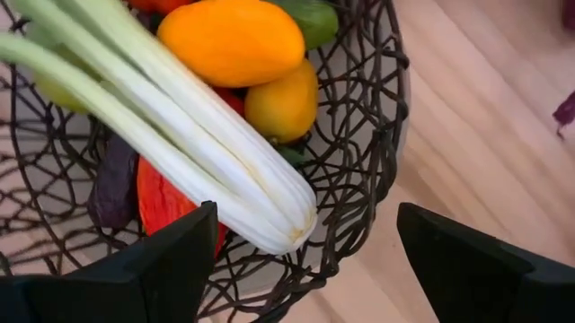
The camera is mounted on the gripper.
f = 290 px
[request] I need to know: is the orange pepper at (229, 40) over 0.13 m from the camera?
[reply] yep
[request] closer one? the red pepper at (154, 192) / the spot at (480, 299)
[reply] the spot at (480, 299)
[request] Compute the depth of the lemon at (283, 103) in camera coordinates.
[reply] 0.201 m
[request] Does the green-white leek at (181, 135) fall at a range of less than 0.3 m from the camera?
[reply] yep
[request] depth of the dark aubergine at (115, 183)
[reply] 0.218 m
[request] Compare the spot at (332, 231) with the spot at (422, 104): which one is closer to the camera?
[reply] the spot at (332, 231)
